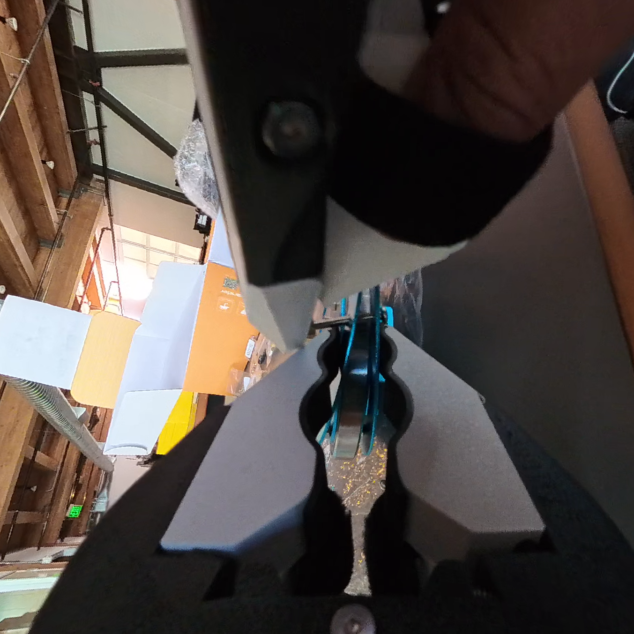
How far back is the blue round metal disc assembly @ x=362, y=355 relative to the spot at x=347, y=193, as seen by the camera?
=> It's 6.2cm deeper.
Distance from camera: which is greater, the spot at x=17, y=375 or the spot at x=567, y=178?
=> Probably the spot at x=17, y=375.
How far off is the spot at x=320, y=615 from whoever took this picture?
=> Its depth is about 4.6cm.
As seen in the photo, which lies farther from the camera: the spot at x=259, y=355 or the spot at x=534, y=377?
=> My answer is the spot at x=259, y=355.
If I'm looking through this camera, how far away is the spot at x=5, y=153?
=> I'd estimate 569.0cm.
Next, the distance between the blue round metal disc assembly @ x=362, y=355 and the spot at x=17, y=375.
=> That's roughly 142.8cm.
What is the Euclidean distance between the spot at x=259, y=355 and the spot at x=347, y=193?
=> roughly 45.7cm
